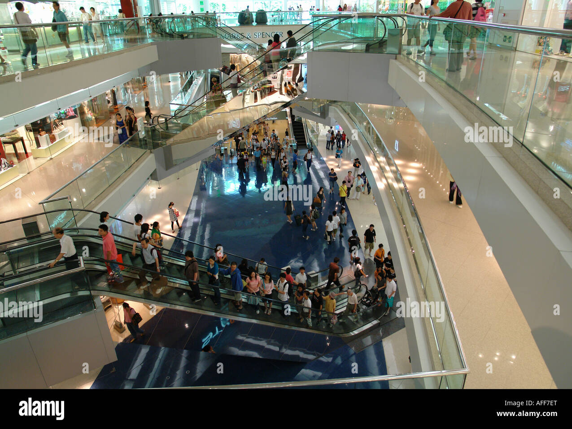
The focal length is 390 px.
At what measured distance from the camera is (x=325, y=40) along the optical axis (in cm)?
1027

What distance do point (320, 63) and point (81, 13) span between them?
11202 mm

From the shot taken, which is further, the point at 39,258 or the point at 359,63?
the point at 359,63

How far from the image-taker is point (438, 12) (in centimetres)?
906

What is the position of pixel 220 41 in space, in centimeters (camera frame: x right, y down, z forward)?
(-278, -733, 1641)

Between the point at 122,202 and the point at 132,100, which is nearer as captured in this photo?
the point at 122,202

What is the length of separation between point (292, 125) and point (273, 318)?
60.4 feet

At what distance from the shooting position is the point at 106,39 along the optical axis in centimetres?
1038

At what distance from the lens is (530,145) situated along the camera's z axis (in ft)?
10.4

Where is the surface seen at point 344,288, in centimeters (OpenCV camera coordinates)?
(164, 207, 1076)

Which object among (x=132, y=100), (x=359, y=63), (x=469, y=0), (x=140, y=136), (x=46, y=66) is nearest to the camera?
(x=46, y=66)

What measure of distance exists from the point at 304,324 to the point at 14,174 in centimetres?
948

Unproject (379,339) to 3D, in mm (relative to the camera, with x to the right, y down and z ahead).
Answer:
(2403, 3227, 9917)

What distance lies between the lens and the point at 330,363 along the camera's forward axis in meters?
9.81

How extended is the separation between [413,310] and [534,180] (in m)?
2.95

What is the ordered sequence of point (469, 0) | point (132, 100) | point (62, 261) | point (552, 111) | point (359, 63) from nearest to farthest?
point (552, 111) < point (62, 261) < point (359, 63) < point (469, 0) < point (132, 100)

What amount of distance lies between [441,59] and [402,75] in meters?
2.03

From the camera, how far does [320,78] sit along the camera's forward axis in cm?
1040

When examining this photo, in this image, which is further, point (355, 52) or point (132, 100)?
point (132, 100)

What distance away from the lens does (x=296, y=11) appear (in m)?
21.0

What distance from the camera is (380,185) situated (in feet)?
30.9

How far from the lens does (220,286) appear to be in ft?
28.7

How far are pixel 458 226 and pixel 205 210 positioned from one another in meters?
10.9
